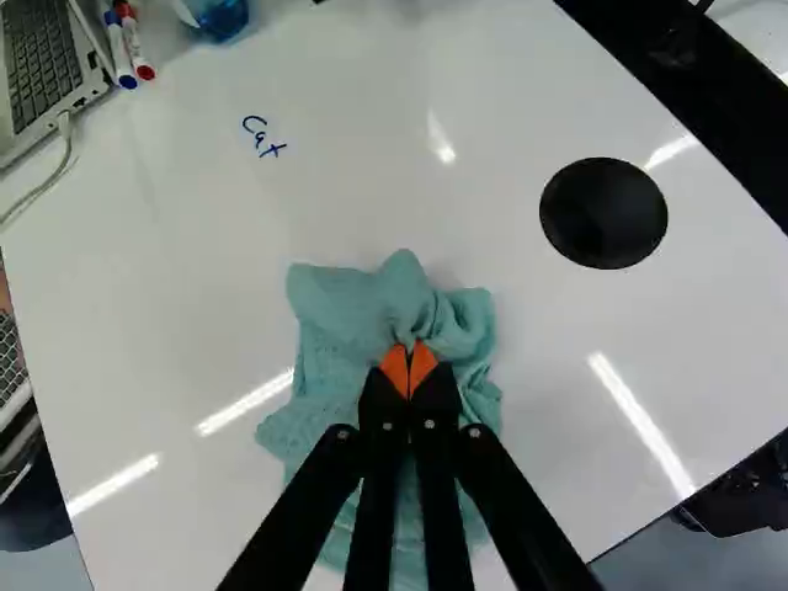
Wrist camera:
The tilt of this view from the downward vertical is 16°.
